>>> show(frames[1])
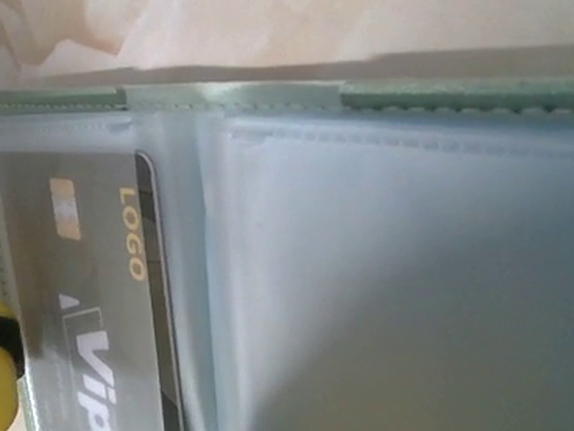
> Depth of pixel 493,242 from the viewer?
Approximately 65 millimeters
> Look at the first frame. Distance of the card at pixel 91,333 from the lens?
Approximately 118 millimeters
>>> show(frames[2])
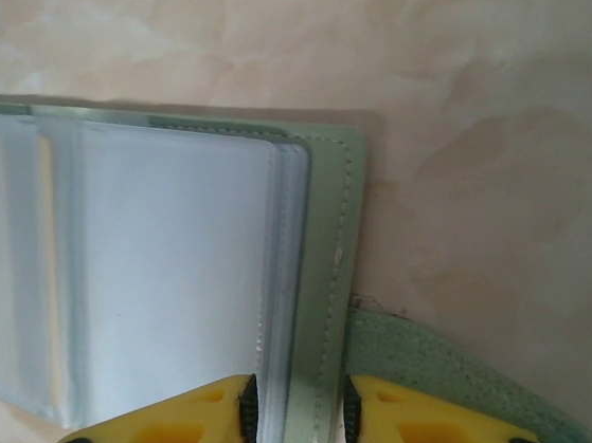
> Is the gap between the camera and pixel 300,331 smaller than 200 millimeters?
Yes
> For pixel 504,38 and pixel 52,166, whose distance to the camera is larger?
Pixel 52,166
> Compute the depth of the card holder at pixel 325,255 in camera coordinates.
Approximately 97 millimeters
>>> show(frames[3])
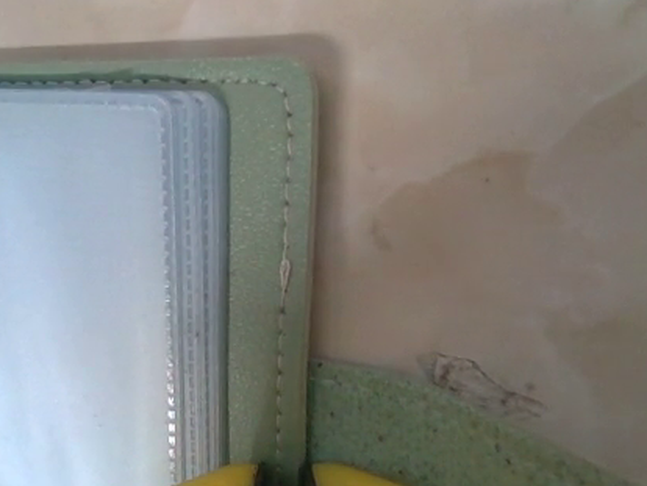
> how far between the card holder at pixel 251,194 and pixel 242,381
Approximately 27 millimeters
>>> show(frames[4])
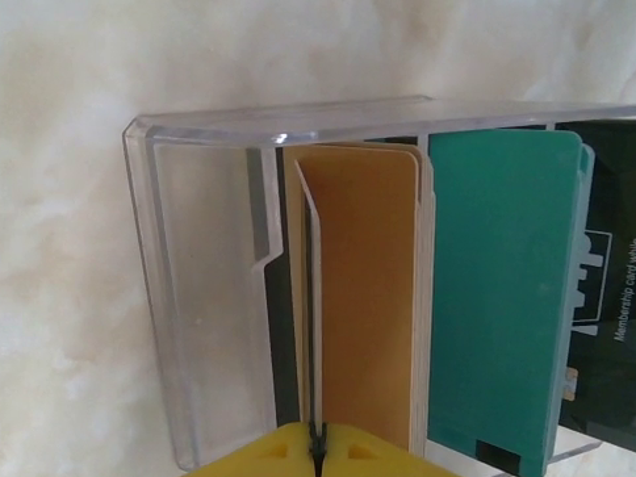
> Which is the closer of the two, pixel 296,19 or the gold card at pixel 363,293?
The gold card at pixel 363,293
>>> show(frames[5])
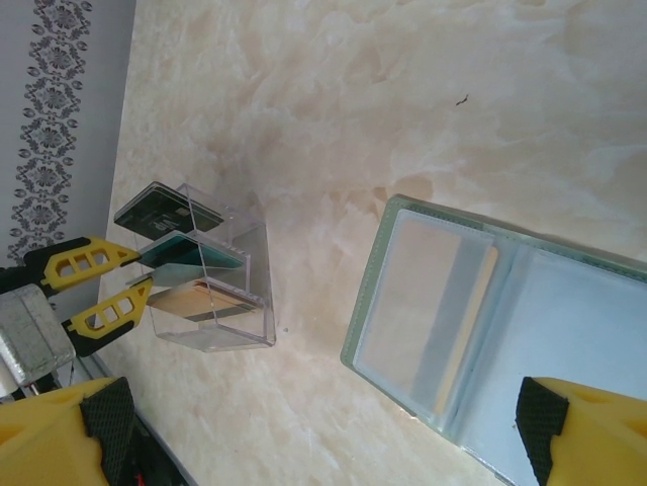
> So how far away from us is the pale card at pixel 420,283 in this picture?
Approximately 205 millimeters
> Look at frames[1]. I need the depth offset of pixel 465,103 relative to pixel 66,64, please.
Approximately -49 millimeters
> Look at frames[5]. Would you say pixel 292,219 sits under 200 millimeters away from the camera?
No
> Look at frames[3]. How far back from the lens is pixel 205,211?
Approximately 85 millimeters
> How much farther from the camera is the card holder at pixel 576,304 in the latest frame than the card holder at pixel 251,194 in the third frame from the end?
72 millimeters
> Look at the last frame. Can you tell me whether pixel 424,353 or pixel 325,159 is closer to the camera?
Pixel 424,353
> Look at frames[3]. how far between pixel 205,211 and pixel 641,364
Approximately 59 millimeters
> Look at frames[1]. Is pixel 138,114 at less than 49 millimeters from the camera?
No
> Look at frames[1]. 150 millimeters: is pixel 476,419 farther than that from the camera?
No
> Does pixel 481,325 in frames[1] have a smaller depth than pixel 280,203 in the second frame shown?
Yes
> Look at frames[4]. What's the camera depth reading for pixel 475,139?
Approximately 121 millimeters
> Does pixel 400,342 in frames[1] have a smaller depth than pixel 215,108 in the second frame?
Yes
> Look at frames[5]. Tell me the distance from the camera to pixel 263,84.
Approximately 326 millimeters
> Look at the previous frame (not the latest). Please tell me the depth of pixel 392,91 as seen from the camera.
Approximately 163 millimeters
